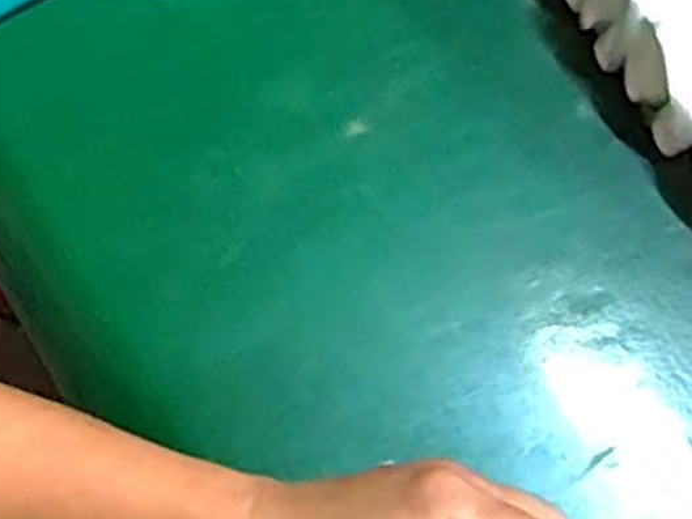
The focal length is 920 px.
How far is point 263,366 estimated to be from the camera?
421 mm

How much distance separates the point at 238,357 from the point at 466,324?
107 millimetres

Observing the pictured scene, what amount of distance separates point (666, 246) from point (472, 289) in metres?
0.096

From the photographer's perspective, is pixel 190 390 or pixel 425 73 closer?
pixel 190 390

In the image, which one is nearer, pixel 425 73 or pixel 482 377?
pixel 482 377

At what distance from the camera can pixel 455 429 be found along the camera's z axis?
0.409 m

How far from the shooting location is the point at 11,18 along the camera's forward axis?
18.95 inches

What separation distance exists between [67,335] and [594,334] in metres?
0.245

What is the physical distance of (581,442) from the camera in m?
0.410

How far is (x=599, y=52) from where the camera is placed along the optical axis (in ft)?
1.563

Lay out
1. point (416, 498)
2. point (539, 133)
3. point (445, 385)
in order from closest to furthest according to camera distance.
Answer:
point (416, 498), point (445, 385), point (539, 133)

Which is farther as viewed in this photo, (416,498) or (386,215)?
(386,215)

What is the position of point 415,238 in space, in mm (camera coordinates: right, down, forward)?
(33, -10, 448)

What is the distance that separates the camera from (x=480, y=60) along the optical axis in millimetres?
483

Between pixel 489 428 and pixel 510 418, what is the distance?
0.035 ft

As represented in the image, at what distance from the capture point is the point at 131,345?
425 mm

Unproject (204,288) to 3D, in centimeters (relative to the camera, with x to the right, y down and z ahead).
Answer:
(-6.7, 1.4, 43.5)

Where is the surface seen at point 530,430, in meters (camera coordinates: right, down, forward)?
(0.082, 0.077, 0.411)

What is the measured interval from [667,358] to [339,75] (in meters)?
0.213

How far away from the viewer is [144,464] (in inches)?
13.04

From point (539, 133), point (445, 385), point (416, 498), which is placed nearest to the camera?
point (416, 498)

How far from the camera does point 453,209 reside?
453mm

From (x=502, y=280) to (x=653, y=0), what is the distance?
146 mm
